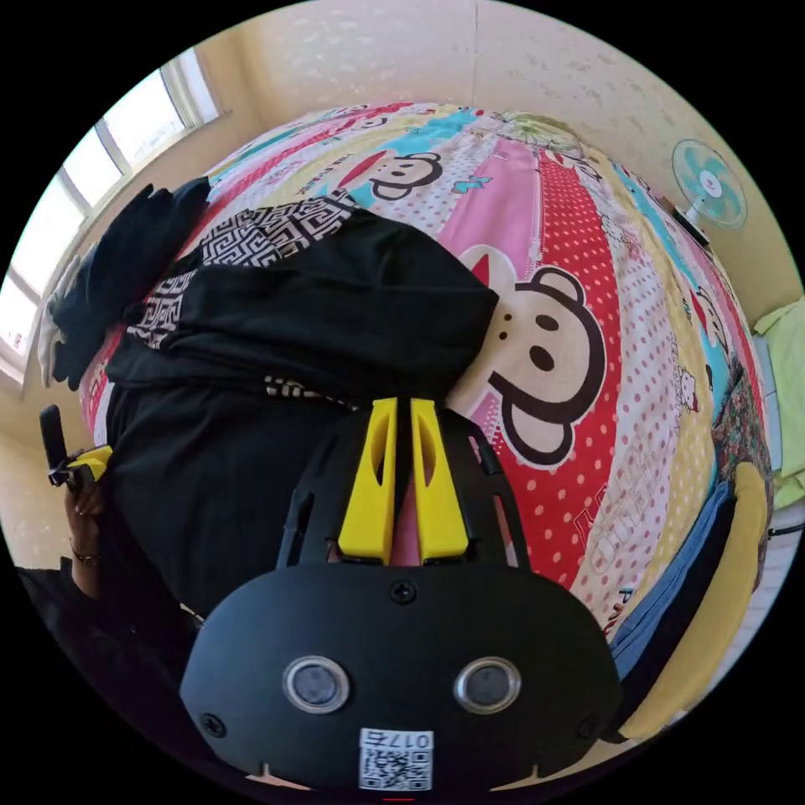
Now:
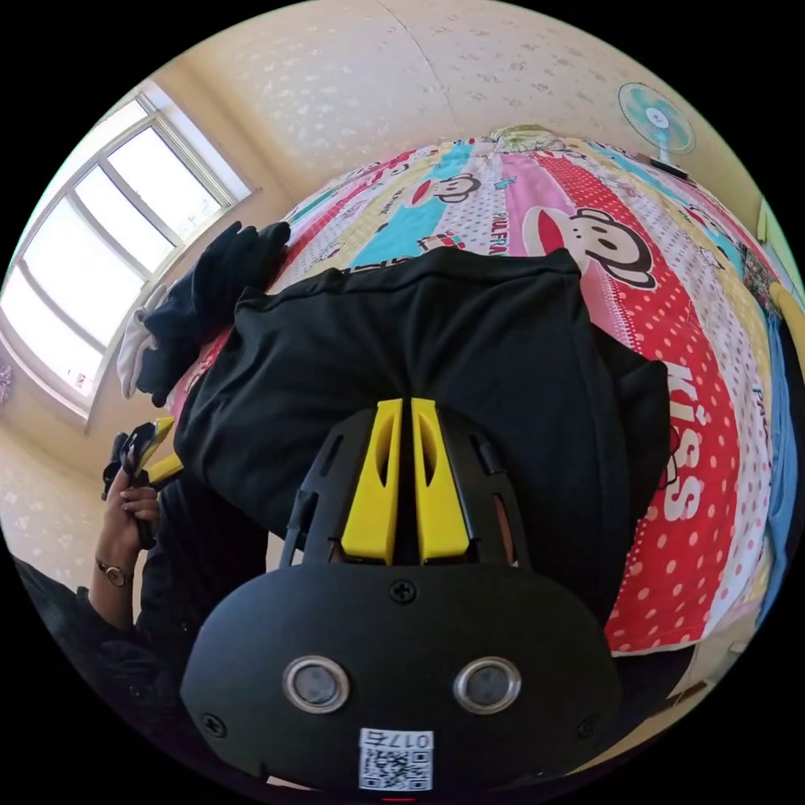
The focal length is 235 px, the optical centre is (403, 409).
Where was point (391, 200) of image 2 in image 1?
[322, 172]
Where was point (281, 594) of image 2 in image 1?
on the gripper
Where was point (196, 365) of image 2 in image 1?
[100, 356]
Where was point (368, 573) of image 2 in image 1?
on the gripper
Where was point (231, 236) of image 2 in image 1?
[139, 204]
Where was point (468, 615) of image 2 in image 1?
on the gripper
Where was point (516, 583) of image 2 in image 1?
on the gripper
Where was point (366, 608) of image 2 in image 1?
on the gripper
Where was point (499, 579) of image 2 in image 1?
on the gripper
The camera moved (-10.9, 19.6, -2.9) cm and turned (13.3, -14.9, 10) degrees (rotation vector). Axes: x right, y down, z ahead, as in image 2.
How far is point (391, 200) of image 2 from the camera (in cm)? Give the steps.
In image 1: (322, 172)
Lens distortion: too large to triangulate
Depth ~ 50.5 cm
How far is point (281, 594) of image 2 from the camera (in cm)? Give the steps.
In image 1: it moves with the camera, so can't triangulate
Depth ~ 4.1 cm
